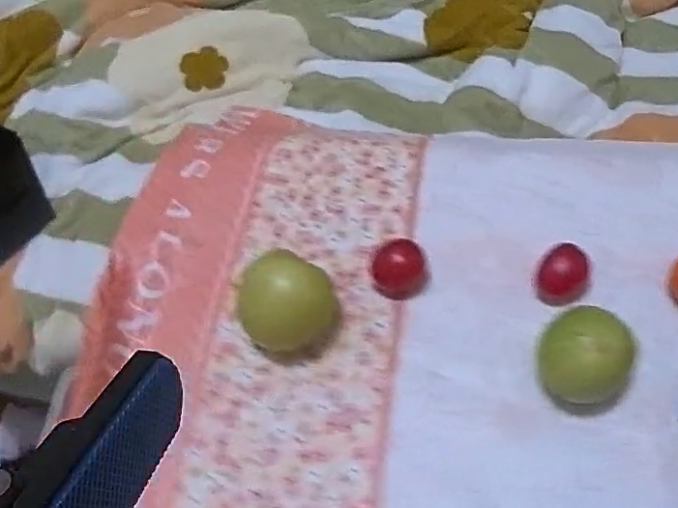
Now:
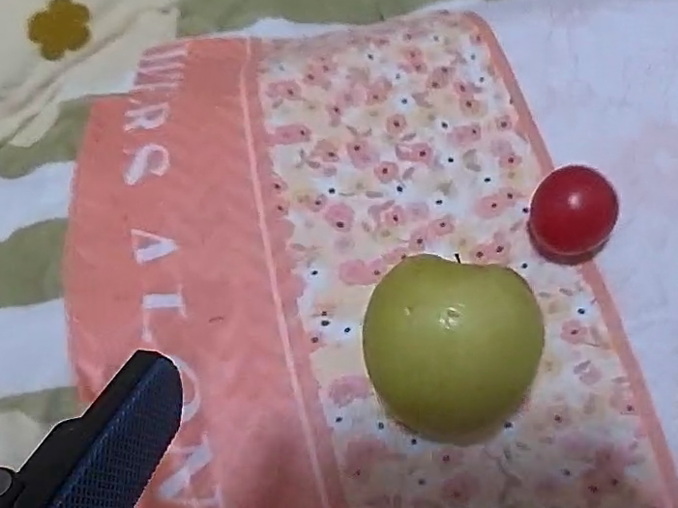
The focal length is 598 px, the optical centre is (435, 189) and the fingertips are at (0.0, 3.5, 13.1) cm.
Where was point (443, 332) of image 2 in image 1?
[270, 282]
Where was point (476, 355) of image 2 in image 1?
[288, 308]
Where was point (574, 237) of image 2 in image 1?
[389, 281]
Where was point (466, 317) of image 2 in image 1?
[291, 285]
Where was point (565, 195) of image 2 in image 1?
[392, 254]
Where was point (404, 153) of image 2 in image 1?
[330, 208]
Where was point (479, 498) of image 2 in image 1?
[268, 397]
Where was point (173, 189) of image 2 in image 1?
[201, 187]
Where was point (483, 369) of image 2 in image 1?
[289, 318]
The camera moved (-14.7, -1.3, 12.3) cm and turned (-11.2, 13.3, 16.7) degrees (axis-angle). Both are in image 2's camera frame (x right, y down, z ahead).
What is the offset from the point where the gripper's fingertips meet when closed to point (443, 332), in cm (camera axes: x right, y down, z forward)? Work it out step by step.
In image 1: (270, 282)
Lens distortion: small
Corrected for the turn = (270, 282) rotated by (11.2, -13.3, -16.7) degrees = (134, 236)
Disparity in x = 134 - 443 = -309 px
Pixels from centre = 134 - 435 = -301 px
Depth = (focal length * move right - pixels from centre * move ahead) / disparity = (598 * (-14.7) - (-301) * 12.3) / (-309) = (-8790.6 - (-3702.3)) / (-309) = -5088.3 / (-309) = 16.5 cm
Right of the camera ~ 0.2 cm
Down from the camera ~ 4.1 cm
Offset = (right, down, depth) - fingertips = (0.2, 4.1, 16.5) - (0.0, 3.5, 13.1) = (0.2, 0.6, 3.4) cm
Would the fingertips close on that exact spot? no
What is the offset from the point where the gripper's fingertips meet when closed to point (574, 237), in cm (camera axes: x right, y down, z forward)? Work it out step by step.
In image 1: (389, 281)
Lens distortion: small
Corrected for the turn = (389, 281) rotated by (11.2, -13.3, -16.7) degrees = (260, 196)
Disparity in x = 260 - 574 = -314 px
Pixels from centre = 260 - 435 = -175 px
Depth = (focal length * move right - pixels from centre * move ahead) / disparity = (598 * (-14.7) - (-175) * 12.3) / (-314) = (-8790.6 - (-2152.5)) / (-314) = -6638.1 / (-314) = 21.1 cm
Right of the camera = (x - centre x) * depth / focal length = (574 - 435) * 21.1 / 598 = 4.9 cm
Down from the camera = (y - centre y) * depth / focal length = (237 - 189) * 21.1 / 598 = 1.7 cm
Offset = (right, down, depth) - fingertips = (4.9, 1.7, 21.1) - (0.0, 3.5, 13.1) = (4.9, -1.8, 8.0) cm
Would the fingertips close on that exact spot? no
